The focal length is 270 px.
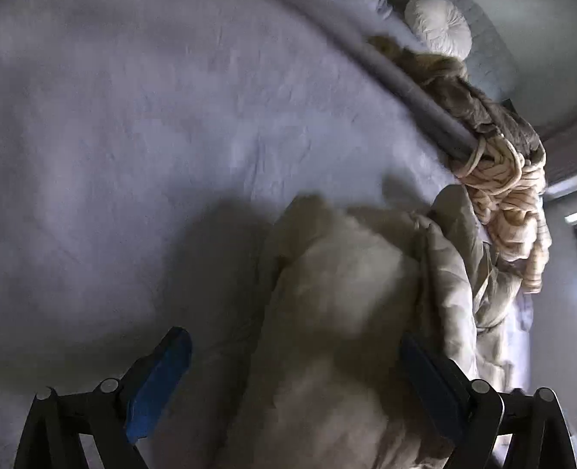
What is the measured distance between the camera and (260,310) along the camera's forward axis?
0.469 ft

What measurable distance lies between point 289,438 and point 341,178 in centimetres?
19.3

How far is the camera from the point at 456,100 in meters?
0.357

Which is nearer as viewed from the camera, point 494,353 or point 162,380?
point 162,380

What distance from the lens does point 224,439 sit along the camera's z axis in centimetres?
10.5

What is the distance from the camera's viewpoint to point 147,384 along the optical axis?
6.8 cm

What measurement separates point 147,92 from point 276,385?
0.592ft

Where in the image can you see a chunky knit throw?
(508, 193)

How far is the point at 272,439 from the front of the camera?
0.087 meters

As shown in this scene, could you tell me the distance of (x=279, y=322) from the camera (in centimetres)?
11.8

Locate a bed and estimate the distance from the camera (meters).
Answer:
[120, 133], 0.118 meters

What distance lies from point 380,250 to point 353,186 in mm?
93

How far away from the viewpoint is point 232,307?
134 millimetres

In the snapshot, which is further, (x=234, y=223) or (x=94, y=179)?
(x=234, y=223)

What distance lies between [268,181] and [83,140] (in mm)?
119

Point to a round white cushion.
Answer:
[439, 25]

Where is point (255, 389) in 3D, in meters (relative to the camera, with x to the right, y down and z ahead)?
(-0.015, 0.070, 0.106)

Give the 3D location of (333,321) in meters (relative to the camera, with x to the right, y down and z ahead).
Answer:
(0.021, 0.040, 0.117)

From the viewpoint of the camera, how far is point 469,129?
0.394m

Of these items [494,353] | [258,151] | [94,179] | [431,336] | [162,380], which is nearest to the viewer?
[162,380]
